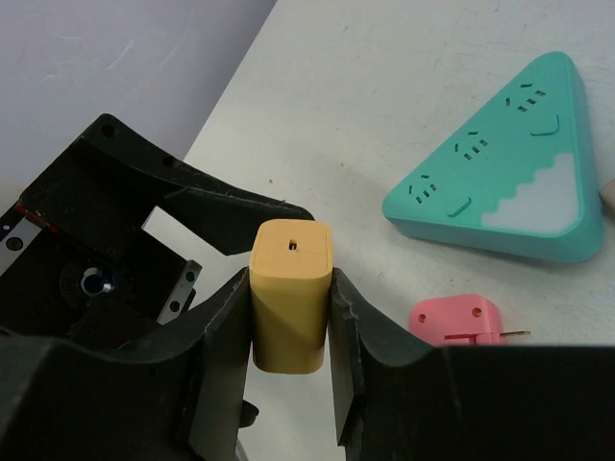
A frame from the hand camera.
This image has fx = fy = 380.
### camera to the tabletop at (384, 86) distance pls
37.0 centimeters.

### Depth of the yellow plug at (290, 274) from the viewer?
11.8 centimeters.

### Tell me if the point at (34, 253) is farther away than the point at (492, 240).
No.

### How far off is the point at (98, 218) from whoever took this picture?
18.5 centimeters.

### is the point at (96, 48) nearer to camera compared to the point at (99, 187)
No.

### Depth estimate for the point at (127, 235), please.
19.2 centimeters.

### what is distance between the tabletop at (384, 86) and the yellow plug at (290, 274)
30.8 centimeters.

